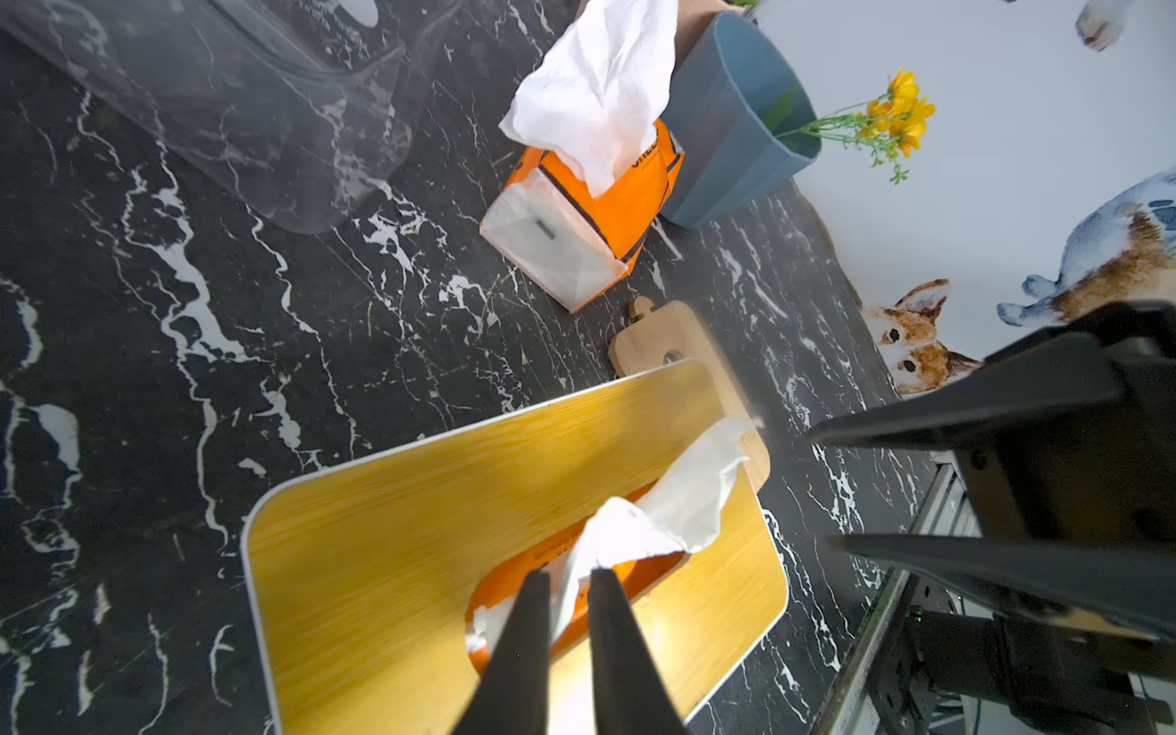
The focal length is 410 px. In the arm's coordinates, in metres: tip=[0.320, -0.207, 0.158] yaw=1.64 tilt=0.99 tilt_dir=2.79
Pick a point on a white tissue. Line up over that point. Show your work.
White tissue: pixel (590, 103)
Spot straight below the gripper: (576, 591)
Offset right in the picture ≈ 0.048 m
Offset up in the picture ≈ 0.253 m
Picture right, in the arm's axes = (cos(yaw), sin(yaw)) = (cos(1.64), sin(1.64)) = (-0.069, 0.998)
Picture up, in the arm's axes = (-sin(yaw), cos(yaw)) = (-0.998, -0.069)
Move = offset right · picture right + offset up · picture up = 0.048 · (-0.069, 0.998) + 0.253 · (-0.998, -0.069) = (-0.256, 0.030) m
Target = tip + move = (0.320, -0.207) + (-0.256, 0.030) = (0.064, -0.177) m
Distance to move = √((-0.256)² + 0.030²) = 0.258 m
Lined up to begin with (within 0.02 m)? 0.258 ≥ 0.02, so no
